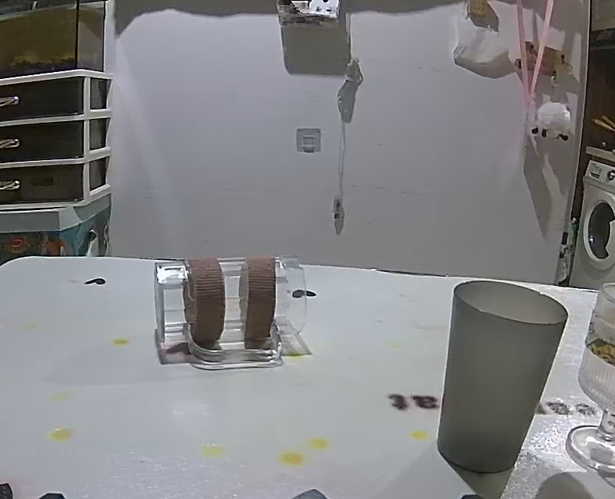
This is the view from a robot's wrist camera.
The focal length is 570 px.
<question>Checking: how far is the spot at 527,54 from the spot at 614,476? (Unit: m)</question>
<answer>1.11 m</answer>
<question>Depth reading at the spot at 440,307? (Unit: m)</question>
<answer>0.64 m</answer>
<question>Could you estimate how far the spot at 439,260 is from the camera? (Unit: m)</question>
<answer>1.36 m</answer>
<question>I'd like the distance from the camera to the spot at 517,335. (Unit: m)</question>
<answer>0.31 m</answer>
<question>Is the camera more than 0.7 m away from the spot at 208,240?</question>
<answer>Yes</answer>
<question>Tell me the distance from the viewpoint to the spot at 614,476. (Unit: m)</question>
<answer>0.34 m</answer>
